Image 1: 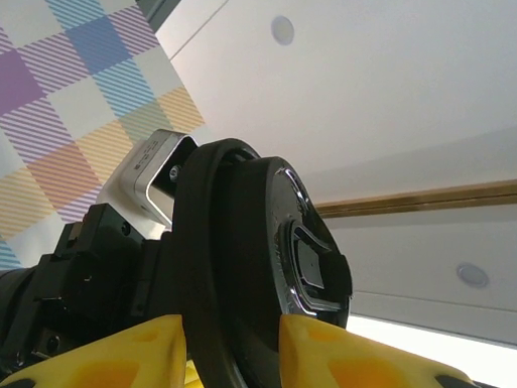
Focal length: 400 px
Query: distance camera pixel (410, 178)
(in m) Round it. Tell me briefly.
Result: Measured from the camera, pixel (410, 178) is 1.9 metres away.
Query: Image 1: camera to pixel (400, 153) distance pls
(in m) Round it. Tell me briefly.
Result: Pixel (400, 153) appears at a camera distance of 1.8 metres.
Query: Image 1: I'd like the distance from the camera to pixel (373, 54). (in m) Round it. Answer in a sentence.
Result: The estimated depth of pixel (373, 54) from the camera is 1.6 metres.
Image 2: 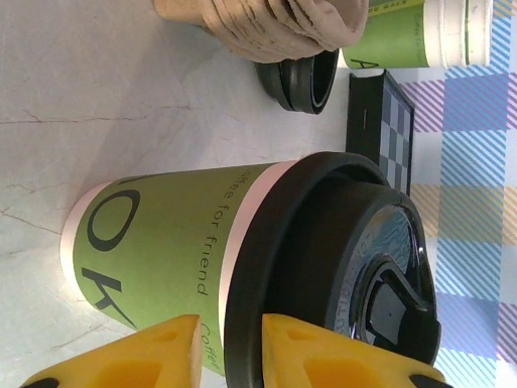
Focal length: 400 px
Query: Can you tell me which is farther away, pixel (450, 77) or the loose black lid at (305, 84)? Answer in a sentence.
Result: Seen from the camera, of pixel (450, 77) and the loose black lid at (305, 84) the further one is pixel (450, 77).
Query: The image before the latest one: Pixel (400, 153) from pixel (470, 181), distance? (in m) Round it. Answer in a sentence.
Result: Pixel (470, 181) lies at a distance from pixel (400, 153) of about 0.3 metres.
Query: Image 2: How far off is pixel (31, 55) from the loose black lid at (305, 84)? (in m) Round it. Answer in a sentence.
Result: A straight line from the loose black lid at (305, 84) to pixel (31, 55) would be 0.2 metres long.
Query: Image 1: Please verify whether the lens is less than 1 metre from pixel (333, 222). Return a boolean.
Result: false
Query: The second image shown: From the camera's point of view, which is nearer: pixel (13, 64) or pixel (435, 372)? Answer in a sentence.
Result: Measured from the camera, the closer of pixel (13, 64) and pixel (435, 372) is pixel (435, 372).
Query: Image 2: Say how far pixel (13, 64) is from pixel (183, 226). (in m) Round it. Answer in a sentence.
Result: The real-world distance between pixel (13, 64) and pixel (183, 226) is approximately 0.1 metres.
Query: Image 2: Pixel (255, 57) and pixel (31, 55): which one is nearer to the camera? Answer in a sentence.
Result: In the depth comparison of pixel (255, 57) and pixel (31, 55), the closer one is pixel (31, 55).
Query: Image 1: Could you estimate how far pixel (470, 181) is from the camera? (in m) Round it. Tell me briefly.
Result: The depth at pixel (470, 181) is 1.7 metres.
